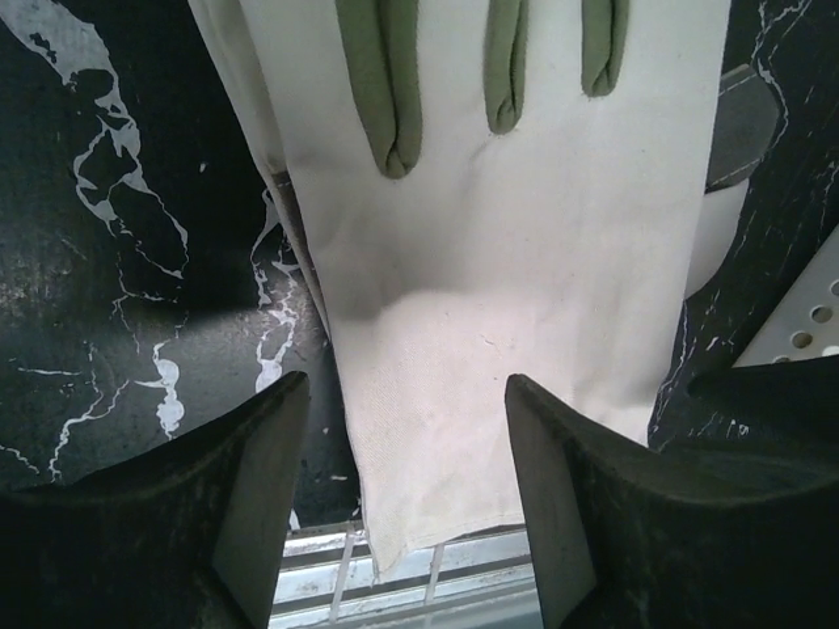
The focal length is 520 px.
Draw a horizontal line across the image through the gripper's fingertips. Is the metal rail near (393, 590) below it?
Yes.
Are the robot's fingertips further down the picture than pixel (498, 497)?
No.
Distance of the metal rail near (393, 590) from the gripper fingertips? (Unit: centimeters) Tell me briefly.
The metal rail near (393, 590) sits 16.6 cm from the gripper's fingertips.
